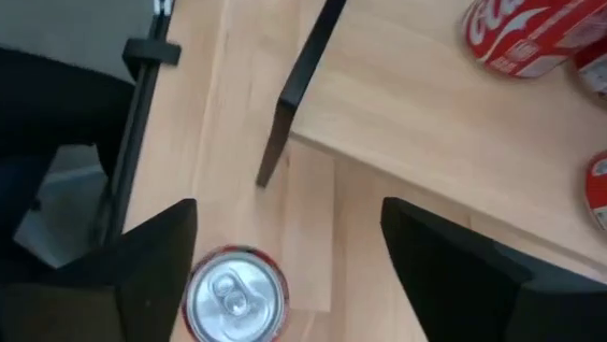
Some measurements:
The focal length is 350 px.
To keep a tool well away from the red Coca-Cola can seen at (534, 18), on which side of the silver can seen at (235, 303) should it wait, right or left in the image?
left

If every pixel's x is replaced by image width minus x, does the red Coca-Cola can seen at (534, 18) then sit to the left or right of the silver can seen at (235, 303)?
left

